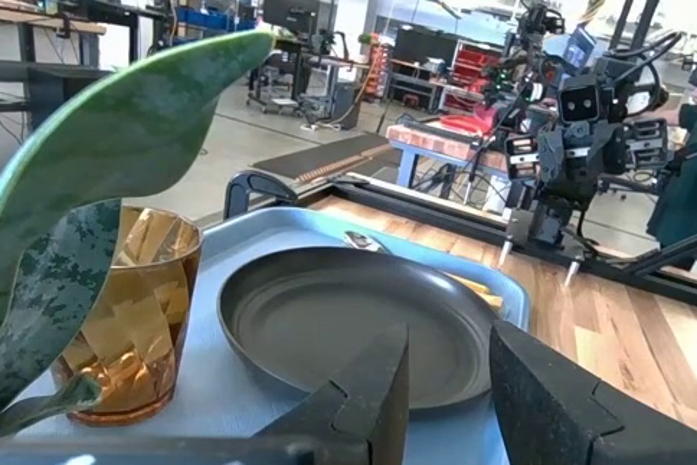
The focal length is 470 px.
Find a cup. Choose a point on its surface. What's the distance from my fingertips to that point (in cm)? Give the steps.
Where the fingertips would meet: at (455, 344), depth ≈ 11.0 cm
Cup: at (126, 346), depth ≈ 25.5 cm
Forward = object depth − fingertip depth = 25.5 − 11.0 = 14.5 cm
Right of the fingertips ≈ -16.8 cm
Down from the fingertips ≈ 2.7 cm
Total distance = √(forward² + right² + down²) = √(14.5² + (-16.8)² + 2.7²) = 22.4 cm
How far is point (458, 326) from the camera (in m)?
0.454
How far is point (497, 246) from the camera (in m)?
0.748
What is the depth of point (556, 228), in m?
0.728
